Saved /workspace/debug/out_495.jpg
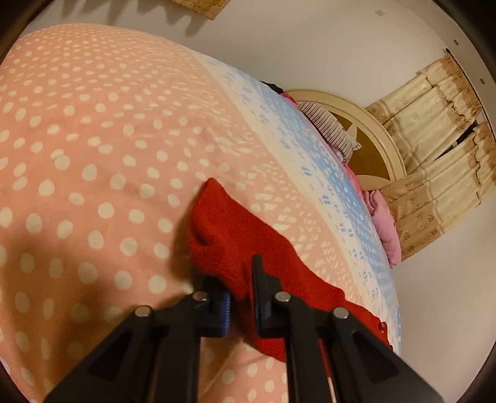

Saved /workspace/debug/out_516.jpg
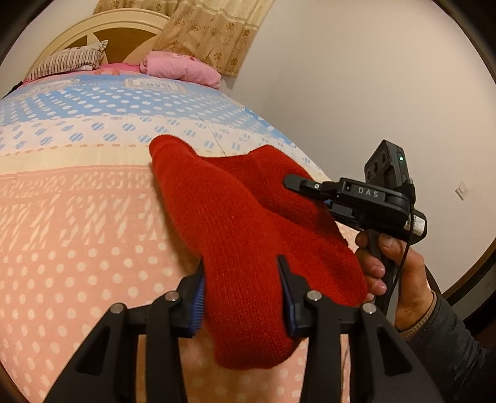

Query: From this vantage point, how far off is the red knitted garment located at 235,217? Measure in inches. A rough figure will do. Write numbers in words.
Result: five inches
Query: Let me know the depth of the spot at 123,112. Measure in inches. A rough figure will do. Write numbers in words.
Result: fifteen inches
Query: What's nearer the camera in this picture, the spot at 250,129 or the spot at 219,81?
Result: the spot at 250,129
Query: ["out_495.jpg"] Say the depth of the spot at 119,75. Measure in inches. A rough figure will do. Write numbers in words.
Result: five inches
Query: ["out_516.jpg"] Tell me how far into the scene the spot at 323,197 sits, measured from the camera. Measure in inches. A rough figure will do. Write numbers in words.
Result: six inches
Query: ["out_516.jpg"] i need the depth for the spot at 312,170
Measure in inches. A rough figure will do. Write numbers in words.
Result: twenty-three inches
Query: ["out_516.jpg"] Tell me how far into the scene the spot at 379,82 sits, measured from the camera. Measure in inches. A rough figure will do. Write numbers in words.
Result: thirty-two inches
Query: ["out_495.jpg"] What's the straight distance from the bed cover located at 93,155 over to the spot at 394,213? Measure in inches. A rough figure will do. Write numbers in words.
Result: seventy-nine inches
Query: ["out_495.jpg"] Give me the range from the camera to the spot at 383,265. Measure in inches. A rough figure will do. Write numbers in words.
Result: twenty-nine inches
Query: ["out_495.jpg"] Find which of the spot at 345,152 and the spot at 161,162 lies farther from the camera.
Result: the spot at 345,152
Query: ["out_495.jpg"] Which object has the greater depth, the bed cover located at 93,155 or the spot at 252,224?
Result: the spot at 252,224
